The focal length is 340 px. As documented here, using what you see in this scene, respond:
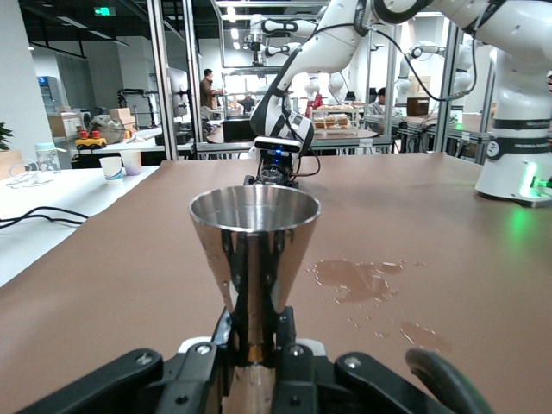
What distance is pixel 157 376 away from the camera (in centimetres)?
11.0

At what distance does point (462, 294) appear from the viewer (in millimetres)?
437

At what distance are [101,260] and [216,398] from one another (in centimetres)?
52.6

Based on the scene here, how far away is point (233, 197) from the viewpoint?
0.449ft

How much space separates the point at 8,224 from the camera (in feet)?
2.428

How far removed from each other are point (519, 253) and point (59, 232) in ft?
2.855

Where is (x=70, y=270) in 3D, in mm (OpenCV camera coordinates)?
(-331, 95, 527)

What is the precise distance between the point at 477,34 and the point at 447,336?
0.688 m

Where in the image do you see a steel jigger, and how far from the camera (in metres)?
[254,250], 0.102 metres

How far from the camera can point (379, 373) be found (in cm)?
10.5

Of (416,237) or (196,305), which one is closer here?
(196,305)

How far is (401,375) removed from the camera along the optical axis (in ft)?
1.032

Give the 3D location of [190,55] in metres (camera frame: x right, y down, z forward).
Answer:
(-0.482, -0.845, 1.813)

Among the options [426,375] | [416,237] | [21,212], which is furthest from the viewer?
[21,212]

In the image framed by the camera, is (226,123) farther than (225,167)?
Yes

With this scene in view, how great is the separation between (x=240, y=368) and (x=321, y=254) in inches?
17.15

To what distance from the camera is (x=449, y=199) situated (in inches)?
32.34

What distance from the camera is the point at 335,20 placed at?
74.5 cm
